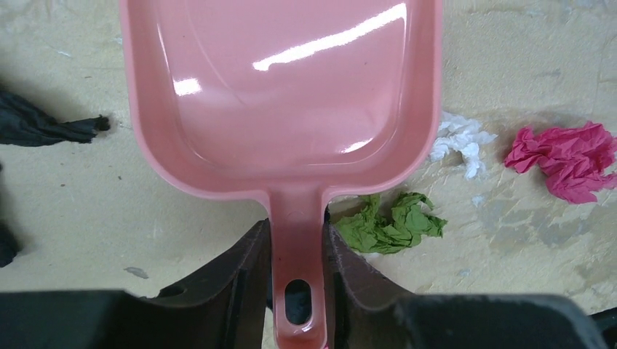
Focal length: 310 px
**Which is nearer in depth, the surface at (528, 237) or the surface at (523, 42)?**
The surface at (523, 42).

**How far is the surface at (439, 56) from where the picture was taken? Use centimeters.**
15.7 cm.

**What is the depth value of the surface at (404, 214)? Use centimeters.**
17.6 cm.

**For this image, determine the depth of the surface at (567, 120). Use centimeters.**
19.3 cm.

**For this image, determine the depth of the surface at (156, 67). Use centimeters.**
15.7 cm.

**Say the depth of the surface at (435, 129). Use centimeters.**
15.0 cm.

**I need the actual distance from the surface at (156, 67) to the surface at (439, 56), not the on-screen one. Use centimeters.**
14.3 cm.

**how far between the surface at (528, 237) and the surface at (404, 214)
Use centimeters.**
10.7 cm.

